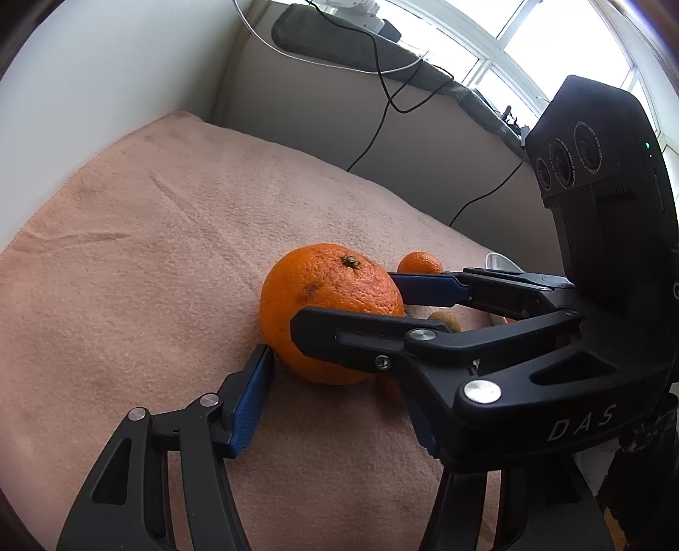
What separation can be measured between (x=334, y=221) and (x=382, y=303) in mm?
129

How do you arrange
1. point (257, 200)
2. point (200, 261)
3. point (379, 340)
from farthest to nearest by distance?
point (257, 200), point (200, 261), point (379, 340)

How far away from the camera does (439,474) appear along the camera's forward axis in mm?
116

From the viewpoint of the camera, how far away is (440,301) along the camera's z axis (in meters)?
0.142

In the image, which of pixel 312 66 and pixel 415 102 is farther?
pixel 415 102

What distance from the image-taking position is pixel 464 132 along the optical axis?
35.9cm

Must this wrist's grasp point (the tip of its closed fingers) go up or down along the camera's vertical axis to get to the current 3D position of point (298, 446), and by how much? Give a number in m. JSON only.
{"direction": "down", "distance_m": 0.040}

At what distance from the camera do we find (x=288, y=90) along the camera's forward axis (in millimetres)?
327

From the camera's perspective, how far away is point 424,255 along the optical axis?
19.3cm

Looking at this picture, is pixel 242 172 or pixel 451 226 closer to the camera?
pixel 242 172

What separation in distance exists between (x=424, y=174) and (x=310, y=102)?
0.237 metres

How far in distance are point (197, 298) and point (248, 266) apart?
0.039 meters

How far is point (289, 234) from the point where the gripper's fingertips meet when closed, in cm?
9.5

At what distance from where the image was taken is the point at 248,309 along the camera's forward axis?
0.443 feet

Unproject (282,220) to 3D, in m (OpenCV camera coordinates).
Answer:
(-0.039, -0.046, 0.192)

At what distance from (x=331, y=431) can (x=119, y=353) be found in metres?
0.108

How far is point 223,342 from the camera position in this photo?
0.117m

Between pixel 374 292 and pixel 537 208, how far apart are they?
0.607m

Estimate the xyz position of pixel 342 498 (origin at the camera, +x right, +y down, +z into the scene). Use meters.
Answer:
(0.004, 0.102, 0.090)

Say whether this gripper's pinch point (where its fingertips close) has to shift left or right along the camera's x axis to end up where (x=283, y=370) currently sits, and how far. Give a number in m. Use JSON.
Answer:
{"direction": "left", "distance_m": 0.025}

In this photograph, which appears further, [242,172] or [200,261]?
[242,172]

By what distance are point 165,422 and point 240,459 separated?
0.135 ft

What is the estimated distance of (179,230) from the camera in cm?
14.3

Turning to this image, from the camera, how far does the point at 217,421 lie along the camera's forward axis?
6.9cm

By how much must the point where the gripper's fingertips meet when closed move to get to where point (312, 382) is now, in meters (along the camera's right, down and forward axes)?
(-0.011, 0.016, -0.006)

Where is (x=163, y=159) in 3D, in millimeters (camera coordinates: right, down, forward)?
(-148, -106, 172)

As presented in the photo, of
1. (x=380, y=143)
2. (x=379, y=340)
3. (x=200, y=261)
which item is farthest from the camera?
(x=380, y=143)
